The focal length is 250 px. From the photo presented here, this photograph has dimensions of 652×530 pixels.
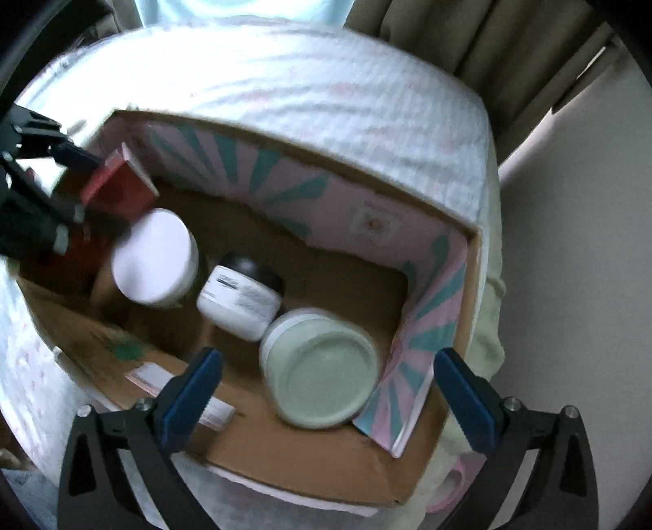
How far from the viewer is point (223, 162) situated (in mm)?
153

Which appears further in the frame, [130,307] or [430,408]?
[130,307]

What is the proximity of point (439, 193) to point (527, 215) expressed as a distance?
34.1 centimetres

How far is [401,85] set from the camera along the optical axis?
307 millimetres

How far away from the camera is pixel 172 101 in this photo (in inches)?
9.42

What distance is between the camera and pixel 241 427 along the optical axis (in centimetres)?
11.4

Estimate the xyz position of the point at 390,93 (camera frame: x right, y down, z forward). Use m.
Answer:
(0.098, -0.281, 0.294)

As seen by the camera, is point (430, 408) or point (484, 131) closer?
point (430, 408)

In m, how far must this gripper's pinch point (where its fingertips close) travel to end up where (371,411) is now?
0.071

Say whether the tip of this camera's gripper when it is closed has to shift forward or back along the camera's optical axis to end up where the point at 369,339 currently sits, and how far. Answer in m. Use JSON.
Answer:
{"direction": "forward", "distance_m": 0.062}

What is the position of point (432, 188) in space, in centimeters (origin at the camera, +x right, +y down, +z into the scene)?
(12.1, -10.0, 25.0)

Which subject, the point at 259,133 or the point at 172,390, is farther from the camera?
the point at 259,133

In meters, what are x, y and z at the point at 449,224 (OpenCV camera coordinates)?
(0.073, -0.032, 0.133)

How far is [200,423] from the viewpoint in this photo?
0.324 feet

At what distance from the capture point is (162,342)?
0.170 m

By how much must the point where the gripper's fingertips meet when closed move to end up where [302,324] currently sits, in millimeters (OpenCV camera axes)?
(-15, -9, 21)

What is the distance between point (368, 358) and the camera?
0.155 metres

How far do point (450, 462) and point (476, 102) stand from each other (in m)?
0.609

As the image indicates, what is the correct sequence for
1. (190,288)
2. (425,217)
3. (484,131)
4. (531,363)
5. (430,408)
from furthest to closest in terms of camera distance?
1. (484,131)
2. (531,363)
3. (190,288)
4. (425,217)
5. (430,408)

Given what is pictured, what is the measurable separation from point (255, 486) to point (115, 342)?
5.18 inches

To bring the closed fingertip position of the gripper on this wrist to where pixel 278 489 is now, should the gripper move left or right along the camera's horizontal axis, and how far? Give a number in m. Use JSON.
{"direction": "left", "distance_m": 0.022}

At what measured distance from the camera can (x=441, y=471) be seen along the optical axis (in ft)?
0.614

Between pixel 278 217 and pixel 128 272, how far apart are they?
123mm

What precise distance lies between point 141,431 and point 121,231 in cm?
12.5

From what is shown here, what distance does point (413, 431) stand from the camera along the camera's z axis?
105mm

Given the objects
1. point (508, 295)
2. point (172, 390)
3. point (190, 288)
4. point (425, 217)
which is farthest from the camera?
point (508, 295)

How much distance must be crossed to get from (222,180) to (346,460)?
212 mm
